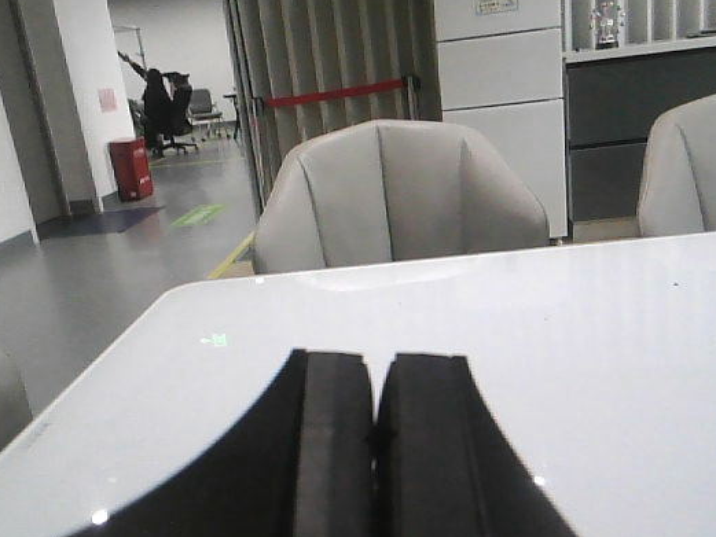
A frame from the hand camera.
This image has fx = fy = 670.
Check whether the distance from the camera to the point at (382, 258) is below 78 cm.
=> No.
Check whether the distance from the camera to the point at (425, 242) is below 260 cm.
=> Yes.
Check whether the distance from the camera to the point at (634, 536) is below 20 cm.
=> No.
